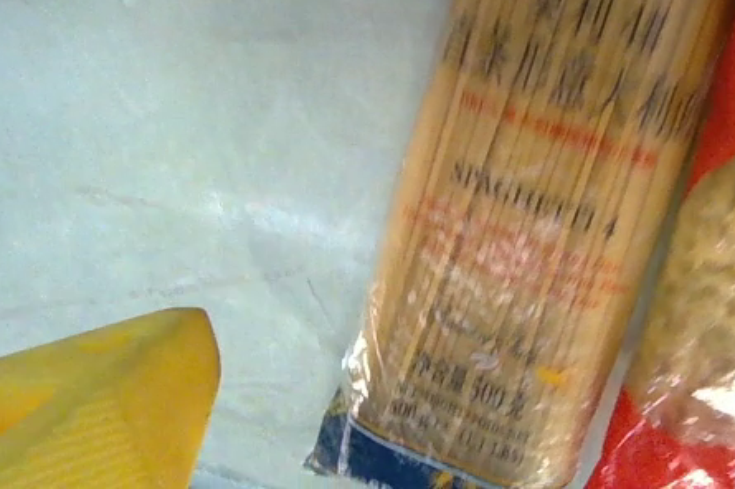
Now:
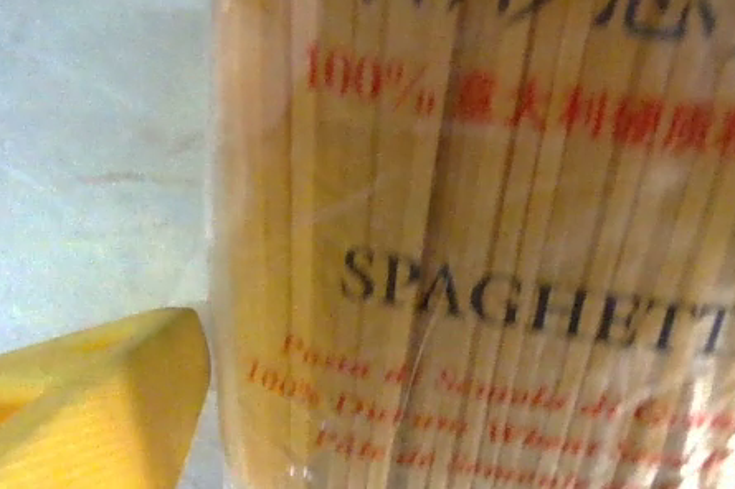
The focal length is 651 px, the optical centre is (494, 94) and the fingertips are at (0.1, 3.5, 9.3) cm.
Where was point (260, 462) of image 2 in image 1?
[392, 248]
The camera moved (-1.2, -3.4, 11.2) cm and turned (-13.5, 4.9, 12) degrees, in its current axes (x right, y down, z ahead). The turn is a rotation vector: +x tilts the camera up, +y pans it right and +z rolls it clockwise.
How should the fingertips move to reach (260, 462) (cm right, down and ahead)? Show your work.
Same point in image 1: (392, 248)
Lens distortion: small
Without the rotation = (392, 248) rotated by (13.5, -4.9, -12) degrees = (356, 117)
Disparity in y = 117 - 462 = -345 px
Pixels from centre = 117 - 94 = 23 px
Depth = (focal length * move down - pixels from centre * move ahead) / disparity = (651 * (-3.4) - 23 * 11.2) / (-345) = (-2213.4 - 257.6) / (-345) = -2471 / (-345) = 7.2 cm
Right of the camera = (x - centre x) * depth / focal length = (260 - 494) * 7.2 / 651 = -2.6 cm
Down from the camera = (y - centre y) * depth / focal length = (462 - 94) * 7.2 / 651 = 4.1 cm
From the fingertips = (right, down, depth) - fingertips = (-2.6, 4.1, 7.2) - (0.1, 3.5, 9.3) = (-2.7, 0.6, -2.1) cm
Would the fingertips close on that exact spot? maybe
